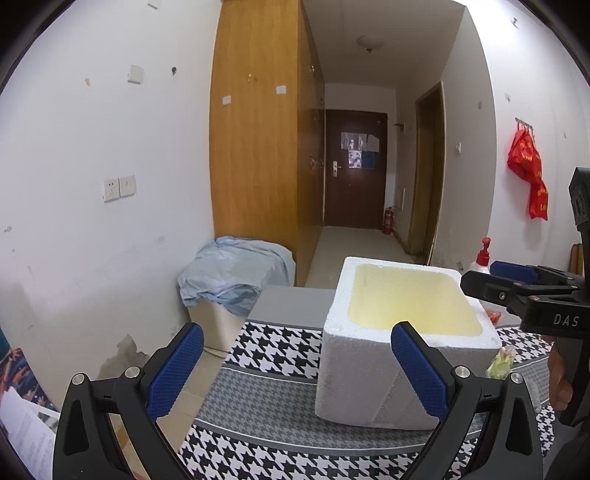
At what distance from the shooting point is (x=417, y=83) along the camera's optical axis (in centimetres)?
189.6

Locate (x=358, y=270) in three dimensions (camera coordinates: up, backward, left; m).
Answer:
(-0.020, -0.307, -0.085)

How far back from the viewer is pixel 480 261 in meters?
0.325

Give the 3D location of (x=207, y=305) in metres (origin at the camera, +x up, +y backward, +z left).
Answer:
(-0.257, -1.102, 0.467)

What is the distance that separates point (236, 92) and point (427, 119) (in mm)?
2228

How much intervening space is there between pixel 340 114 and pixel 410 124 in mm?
1251

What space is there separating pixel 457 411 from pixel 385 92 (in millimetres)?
4224

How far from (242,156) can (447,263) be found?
5.932 feet

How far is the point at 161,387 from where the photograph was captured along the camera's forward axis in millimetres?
62

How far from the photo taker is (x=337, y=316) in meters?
0.199

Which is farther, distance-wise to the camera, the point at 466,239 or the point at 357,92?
the point at 357,92

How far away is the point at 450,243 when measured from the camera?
1.608 meters

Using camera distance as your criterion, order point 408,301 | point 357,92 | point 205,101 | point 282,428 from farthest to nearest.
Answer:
point 357,92, point 205,101, point 408,301, point 282,428

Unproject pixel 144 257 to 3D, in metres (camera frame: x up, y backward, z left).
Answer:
(-0.006, -0.876, 0.702)

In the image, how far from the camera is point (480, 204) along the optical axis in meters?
1.140

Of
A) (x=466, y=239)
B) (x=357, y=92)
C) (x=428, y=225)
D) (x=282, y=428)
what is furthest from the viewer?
(x=357, y=92)

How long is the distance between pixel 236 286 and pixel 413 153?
2690mm

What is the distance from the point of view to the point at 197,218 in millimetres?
1293

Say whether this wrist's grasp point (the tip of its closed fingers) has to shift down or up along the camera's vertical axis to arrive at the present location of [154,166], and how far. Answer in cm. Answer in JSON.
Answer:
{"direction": "up", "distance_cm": 46.3}

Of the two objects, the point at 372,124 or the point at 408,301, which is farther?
the point at 372,124

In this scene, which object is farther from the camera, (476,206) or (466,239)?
(466,239)

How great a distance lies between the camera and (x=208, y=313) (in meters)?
1.128

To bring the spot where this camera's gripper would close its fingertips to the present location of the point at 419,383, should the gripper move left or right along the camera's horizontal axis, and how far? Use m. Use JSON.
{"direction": "right", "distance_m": 0.051}

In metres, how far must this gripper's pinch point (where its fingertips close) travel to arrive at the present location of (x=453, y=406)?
0.098

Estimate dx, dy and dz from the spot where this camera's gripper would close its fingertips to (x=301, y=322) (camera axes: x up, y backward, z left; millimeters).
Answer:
(-95, -306, -10)

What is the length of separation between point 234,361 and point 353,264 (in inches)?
9.57

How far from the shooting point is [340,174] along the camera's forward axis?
3551mm
